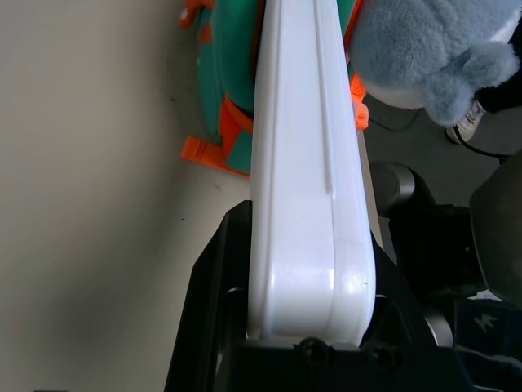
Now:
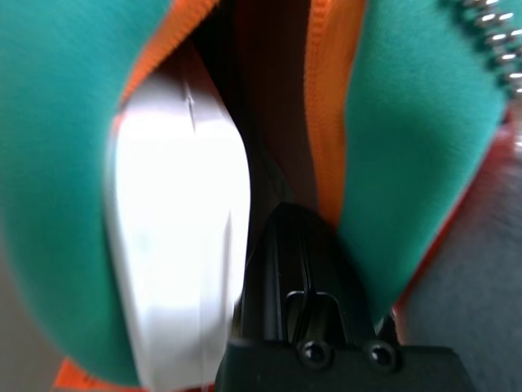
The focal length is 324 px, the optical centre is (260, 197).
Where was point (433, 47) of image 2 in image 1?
out of view
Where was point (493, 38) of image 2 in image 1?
out of view
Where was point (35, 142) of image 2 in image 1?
out of view
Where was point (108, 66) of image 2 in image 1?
out of view
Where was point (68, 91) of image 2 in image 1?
out of view
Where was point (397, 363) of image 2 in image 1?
on the gripper
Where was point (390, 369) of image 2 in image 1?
on the gripper
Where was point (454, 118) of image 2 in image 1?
out of view
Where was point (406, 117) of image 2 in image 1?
out of view
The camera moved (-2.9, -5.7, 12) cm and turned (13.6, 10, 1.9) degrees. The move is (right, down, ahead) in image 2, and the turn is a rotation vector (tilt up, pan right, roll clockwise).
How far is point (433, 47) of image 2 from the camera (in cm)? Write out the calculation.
Same point in image 1: out of view, so can't triangulate
Estimated depth ~ 6.3 cm
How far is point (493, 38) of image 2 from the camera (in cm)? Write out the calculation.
Same point in image 1: out of view, so can't triangulate
Estimated depth ~ 6.1 cm
